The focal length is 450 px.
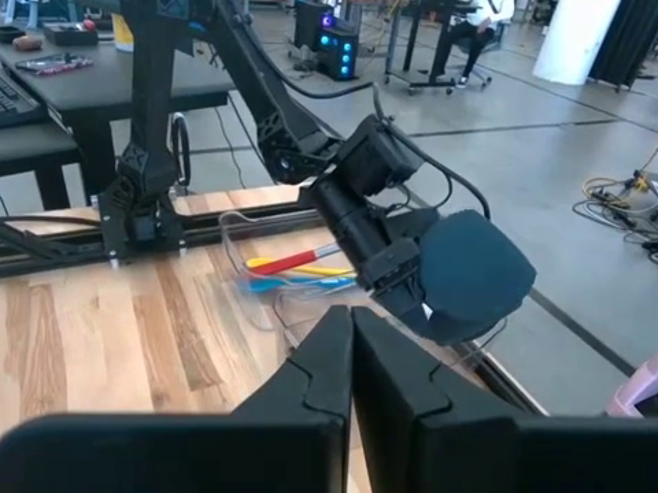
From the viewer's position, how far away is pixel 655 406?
12.99 inches

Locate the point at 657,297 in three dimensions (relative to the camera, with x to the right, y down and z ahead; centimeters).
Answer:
(171.8, 27.0, 239.3)

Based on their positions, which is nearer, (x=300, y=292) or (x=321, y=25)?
(x=300, y=292)

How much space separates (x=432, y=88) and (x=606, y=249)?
3.277m

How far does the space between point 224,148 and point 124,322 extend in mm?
2850

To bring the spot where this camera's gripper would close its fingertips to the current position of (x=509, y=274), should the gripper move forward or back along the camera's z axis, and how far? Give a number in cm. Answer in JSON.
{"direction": "forward", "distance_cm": 30.8}

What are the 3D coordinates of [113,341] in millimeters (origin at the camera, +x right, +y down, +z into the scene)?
(-282, 124, 567)

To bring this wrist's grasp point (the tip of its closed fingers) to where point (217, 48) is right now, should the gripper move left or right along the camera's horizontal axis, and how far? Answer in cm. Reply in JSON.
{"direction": "left", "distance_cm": 13.0}

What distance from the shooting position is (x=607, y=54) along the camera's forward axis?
19.665ft

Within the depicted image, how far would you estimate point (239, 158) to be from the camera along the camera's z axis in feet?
10.363

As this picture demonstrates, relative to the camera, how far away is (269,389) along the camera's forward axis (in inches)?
2.53

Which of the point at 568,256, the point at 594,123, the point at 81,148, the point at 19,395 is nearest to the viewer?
the point at 19,395

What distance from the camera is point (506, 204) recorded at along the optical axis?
3085 mm

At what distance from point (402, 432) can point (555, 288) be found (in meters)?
2.566

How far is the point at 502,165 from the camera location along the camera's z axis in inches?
144.24

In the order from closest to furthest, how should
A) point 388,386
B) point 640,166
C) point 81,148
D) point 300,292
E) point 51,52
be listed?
point 388,386 → point 300,292 → point 81,148 → point 51,52 → point 640,166

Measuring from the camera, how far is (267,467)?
0.112 feet

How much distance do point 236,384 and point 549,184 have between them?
3.484 m

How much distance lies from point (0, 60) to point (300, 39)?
195.39 inches

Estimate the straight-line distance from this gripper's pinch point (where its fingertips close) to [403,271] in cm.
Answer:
32.6

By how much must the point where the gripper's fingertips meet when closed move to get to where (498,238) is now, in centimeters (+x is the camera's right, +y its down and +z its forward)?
(15.1, -2.6, 31.0)

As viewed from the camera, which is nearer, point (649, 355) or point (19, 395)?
point (19, 395)

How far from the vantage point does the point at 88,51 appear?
3.940 ft

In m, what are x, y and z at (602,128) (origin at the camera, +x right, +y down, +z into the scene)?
(2.911, -1.265, 4.854)

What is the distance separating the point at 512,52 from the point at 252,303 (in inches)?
294.29

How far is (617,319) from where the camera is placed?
2.194 m

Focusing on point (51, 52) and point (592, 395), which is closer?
point (51, 52)
